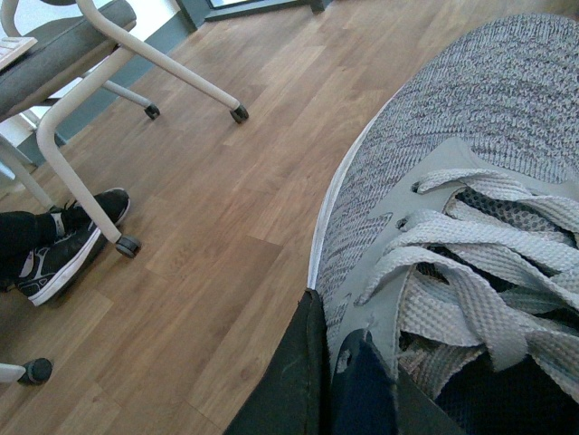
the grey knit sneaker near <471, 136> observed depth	109 mm.
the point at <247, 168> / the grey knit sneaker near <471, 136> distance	935 mm.
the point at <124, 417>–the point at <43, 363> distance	294 mm.
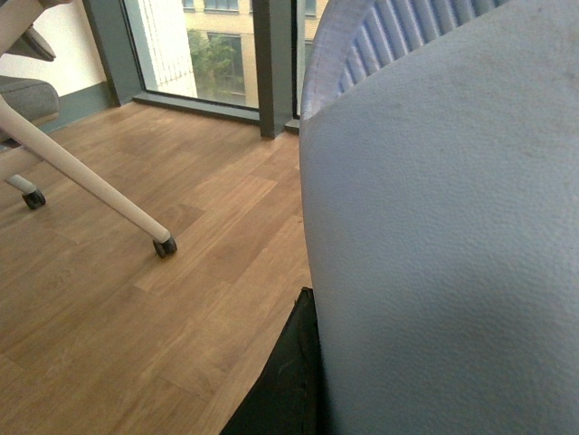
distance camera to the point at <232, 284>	773 mm.
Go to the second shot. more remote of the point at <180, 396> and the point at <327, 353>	The point at <180, 396>.
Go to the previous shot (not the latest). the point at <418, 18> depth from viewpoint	1171 mm.
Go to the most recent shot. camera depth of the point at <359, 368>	68 mm.
